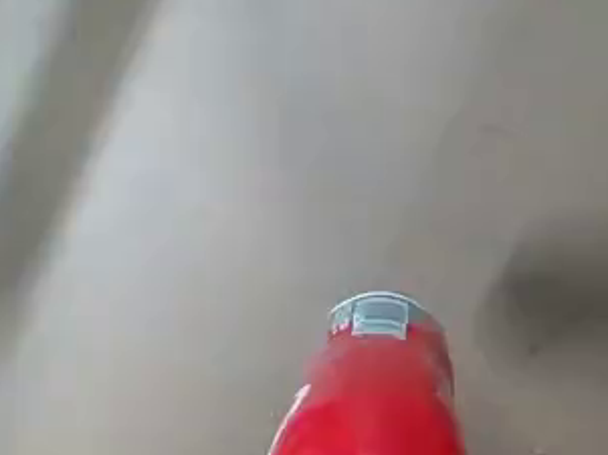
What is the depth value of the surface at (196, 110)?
Its depth is about 36.7 centimeters.
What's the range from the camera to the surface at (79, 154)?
39.0 centimeters.
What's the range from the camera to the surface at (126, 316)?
The surface at (126, 316) sits about 40.3 centimeters away.
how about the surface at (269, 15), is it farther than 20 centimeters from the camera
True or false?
True.
